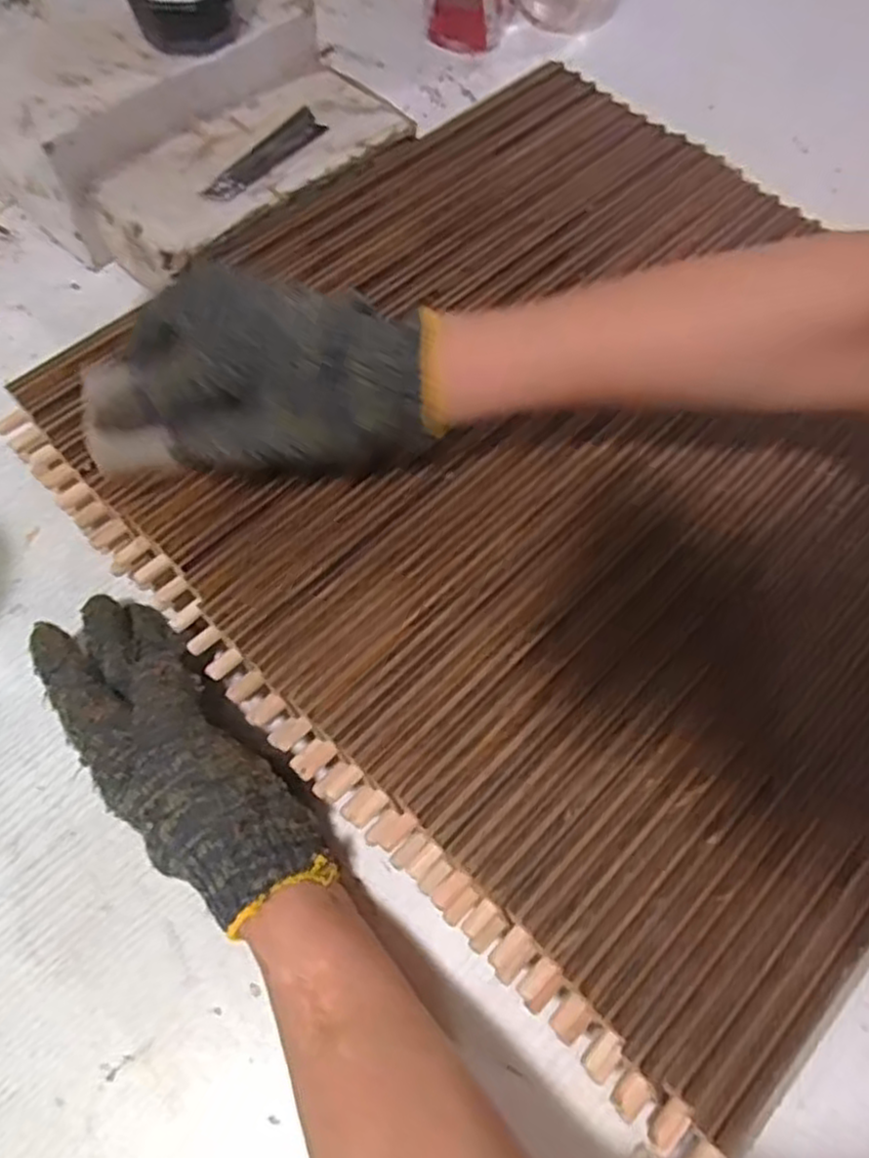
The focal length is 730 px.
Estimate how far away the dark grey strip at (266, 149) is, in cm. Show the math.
Edges: (214, 199), (315, 117)
Real size ≈ 8.5 cm
Apparent size = √((315 - 214)² + (199 - 117)²) = 130 px
Depth = focal length × real size / apparent size = 730 × 8.5 / 130 = 47.7 cm
